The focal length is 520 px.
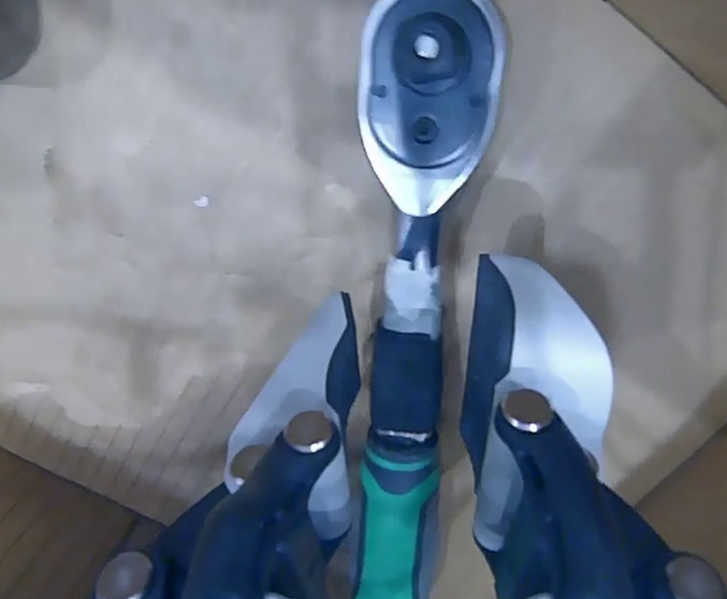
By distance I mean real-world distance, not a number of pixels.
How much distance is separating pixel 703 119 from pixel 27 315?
217 mm

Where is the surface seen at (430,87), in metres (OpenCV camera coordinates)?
(0.014, -0.049, 0.123)

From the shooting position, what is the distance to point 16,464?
206mm

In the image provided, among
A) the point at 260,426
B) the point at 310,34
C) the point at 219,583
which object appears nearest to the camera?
the point at 219,583

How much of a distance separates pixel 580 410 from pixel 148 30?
0.470 feet

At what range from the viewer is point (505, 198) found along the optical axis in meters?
0.15

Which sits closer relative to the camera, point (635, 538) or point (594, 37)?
point (635, 538)

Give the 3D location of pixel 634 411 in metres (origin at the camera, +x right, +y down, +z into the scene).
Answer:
(0.092, 0.042, 0.174)

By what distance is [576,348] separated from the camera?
0.320 feet

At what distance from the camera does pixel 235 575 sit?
7.4 centimetres

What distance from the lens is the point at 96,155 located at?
15.9 centimetres

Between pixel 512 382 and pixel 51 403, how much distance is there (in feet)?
0.55

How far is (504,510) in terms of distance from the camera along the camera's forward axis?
0.09m

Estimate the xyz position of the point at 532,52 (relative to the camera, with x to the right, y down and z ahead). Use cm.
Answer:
(4.4, -6.5, 13.4)

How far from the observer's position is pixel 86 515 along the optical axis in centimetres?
20.5

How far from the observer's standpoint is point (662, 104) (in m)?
0.14

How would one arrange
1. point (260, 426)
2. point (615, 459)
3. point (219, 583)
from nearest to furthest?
point (219, 583) < point (260, 426) < point (615, 459)

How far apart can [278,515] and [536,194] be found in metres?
0.11

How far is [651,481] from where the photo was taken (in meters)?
0.18

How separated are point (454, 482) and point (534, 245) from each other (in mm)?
94

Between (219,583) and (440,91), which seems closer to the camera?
(219,583)

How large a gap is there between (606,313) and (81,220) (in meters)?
0.17
